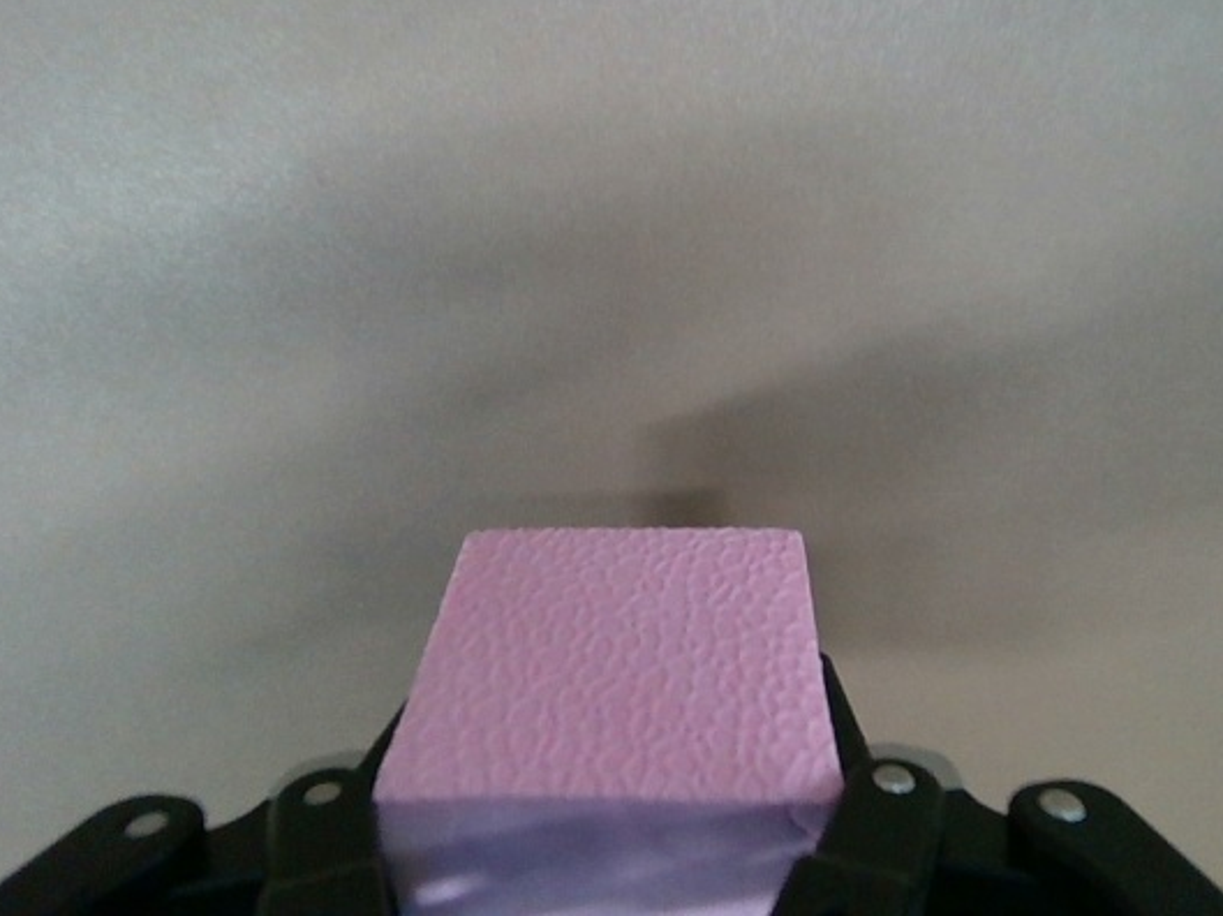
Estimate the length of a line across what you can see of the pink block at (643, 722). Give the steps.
True size ≈ 5.6 cm
Opposite edges: (401, 722), (828, 722)
Apparent size = 828 − 401 = 427 px
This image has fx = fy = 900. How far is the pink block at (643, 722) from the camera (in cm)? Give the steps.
Distance from the camera = focal length × true size / apparent size = 900 × 5.6 / 427 = 11.8 cm
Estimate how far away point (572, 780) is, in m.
0.108
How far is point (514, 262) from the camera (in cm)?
18.6
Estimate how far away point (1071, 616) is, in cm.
20.7
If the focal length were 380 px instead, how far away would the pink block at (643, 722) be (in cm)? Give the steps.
Distance from the camera = focal length × true size / apparent size = 380 × 5.6 / 427 = 5.0 cm
